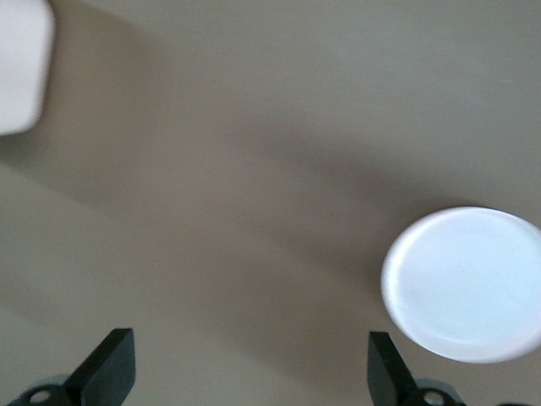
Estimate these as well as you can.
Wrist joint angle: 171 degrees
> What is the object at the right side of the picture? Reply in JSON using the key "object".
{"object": "a round white plate or disc"}
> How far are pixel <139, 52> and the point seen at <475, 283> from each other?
49.1 cm
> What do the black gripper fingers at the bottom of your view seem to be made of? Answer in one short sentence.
They seem to be made of hard black plastic or coated metal.
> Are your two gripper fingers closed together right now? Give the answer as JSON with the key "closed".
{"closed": "no"}
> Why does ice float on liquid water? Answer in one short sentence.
Ice floats because it is less dense than liquid water.
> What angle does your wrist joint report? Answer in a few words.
171 degrees
